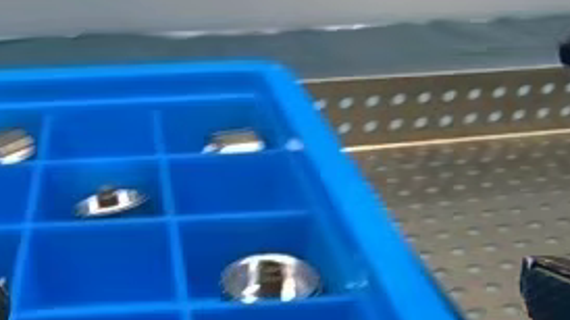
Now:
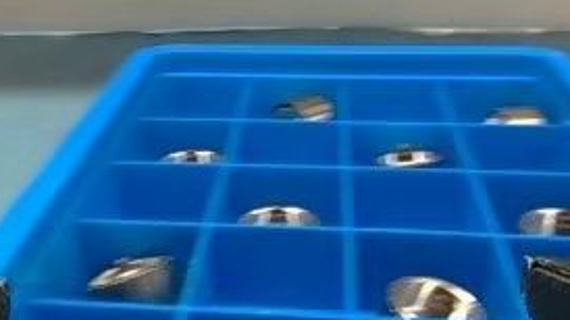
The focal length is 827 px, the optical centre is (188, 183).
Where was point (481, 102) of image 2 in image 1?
[198, 127]
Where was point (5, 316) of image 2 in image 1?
on the gripper
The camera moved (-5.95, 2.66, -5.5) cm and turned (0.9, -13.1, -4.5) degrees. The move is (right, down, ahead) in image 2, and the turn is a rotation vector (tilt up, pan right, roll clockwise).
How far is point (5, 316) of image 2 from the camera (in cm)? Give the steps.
In image 1: it moves with the camera, so can't triangulate
Estimated depth: about 10.5 cm
